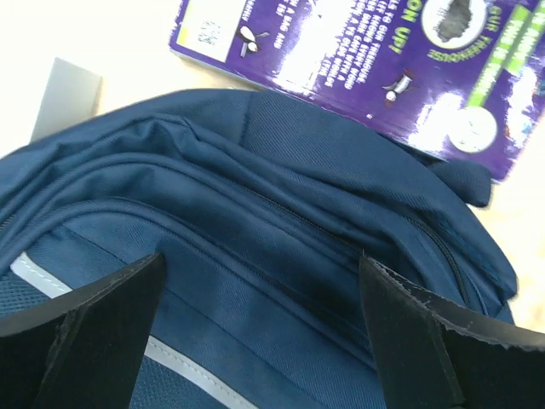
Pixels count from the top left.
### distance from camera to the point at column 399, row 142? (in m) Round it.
Somewhere near 0.18 meters.

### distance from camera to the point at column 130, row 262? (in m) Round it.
Somewhere near 0.16 meters.

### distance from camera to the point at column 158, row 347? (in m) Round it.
Somewhere near 0.15 meters.

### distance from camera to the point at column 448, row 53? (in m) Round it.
Somewhere near 0.17 meters.

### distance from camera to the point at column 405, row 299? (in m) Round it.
Somewhere near 0.10 meters.

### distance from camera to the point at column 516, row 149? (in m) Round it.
Somewhere near 0.17 meters.

